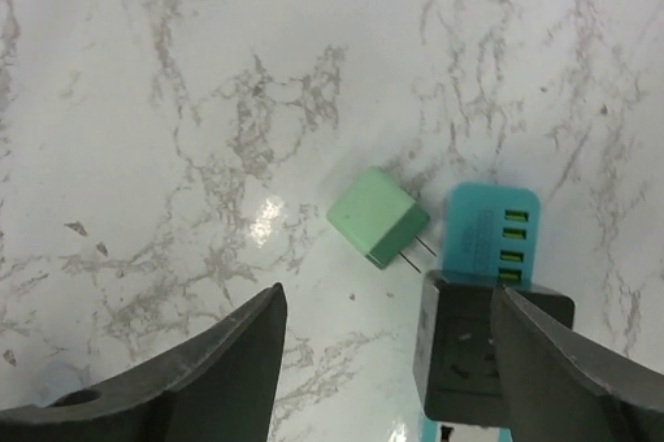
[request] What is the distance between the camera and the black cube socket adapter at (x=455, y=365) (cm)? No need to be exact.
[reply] 21
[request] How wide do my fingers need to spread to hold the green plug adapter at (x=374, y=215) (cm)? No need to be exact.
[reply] 4
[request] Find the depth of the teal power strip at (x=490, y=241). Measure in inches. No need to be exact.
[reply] 11
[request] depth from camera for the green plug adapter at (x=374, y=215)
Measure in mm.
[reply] 275
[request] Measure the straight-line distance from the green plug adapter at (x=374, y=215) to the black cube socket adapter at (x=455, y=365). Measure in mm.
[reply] 97
